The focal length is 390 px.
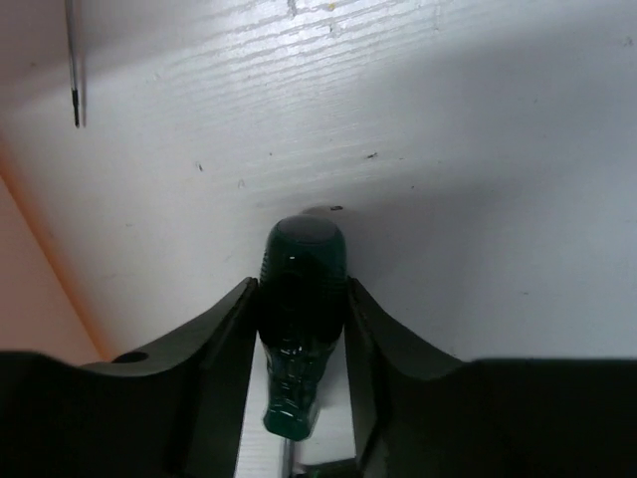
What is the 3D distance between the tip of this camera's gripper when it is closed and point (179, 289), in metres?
0.055

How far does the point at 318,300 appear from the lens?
0.119 m

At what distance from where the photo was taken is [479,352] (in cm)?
15.0

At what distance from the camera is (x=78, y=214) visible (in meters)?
0.158

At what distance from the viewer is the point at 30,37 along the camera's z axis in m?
0.130

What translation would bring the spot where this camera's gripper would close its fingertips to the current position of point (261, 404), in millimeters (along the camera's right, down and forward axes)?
(-21, 60, 37)

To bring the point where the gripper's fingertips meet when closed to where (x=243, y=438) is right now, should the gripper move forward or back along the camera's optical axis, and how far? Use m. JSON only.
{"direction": "forward", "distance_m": 0.050}

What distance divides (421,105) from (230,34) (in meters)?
0.062

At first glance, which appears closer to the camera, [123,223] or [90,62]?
[90,62]

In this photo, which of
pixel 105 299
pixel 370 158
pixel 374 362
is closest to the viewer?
pixel 374 362

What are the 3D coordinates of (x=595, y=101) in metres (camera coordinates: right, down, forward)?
(0.077, -0.040, 0.108)

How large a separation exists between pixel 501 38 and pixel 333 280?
0.271 feet

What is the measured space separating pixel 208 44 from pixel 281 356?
0.102 metres

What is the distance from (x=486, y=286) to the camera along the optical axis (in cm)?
13.8

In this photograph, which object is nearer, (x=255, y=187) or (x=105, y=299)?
(x=255, y=187)

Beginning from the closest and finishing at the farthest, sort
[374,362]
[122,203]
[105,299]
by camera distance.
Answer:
1. [374,362]
2. [122,203]
3. [105,299]

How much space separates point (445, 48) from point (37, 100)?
5.56 inches

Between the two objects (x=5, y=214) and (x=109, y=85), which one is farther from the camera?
(x=5, y=214)

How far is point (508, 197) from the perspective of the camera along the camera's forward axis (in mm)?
123

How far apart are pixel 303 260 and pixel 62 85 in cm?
10.7

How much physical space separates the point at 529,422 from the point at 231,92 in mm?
123

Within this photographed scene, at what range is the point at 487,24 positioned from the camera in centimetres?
10.5

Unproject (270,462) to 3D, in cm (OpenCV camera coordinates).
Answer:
(-2.6, 11.4, 20.3)

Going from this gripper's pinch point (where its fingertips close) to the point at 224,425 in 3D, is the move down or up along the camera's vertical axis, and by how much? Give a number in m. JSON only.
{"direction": "down", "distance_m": 0.026}

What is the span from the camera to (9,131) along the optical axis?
5.81 inches

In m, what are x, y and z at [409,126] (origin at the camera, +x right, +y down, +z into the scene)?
(0.028, -0.036, 0.120)

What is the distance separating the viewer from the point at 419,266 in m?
0.139
